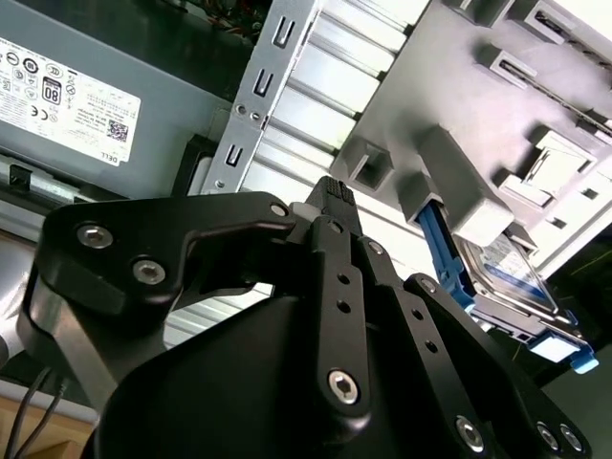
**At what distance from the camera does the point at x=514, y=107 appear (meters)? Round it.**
Looks like 0.33 m.

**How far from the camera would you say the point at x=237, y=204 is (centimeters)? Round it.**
The point at x=237, y=204 sits about 11 cm away.

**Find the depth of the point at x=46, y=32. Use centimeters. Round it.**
Maybe 17 cm.

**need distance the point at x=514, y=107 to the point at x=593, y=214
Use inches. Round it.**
About 6 in apart.

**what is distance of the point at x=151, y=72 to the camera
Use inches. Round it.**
Its depth is about 7 in.

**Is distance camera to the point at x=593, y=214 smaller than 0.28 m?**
No.

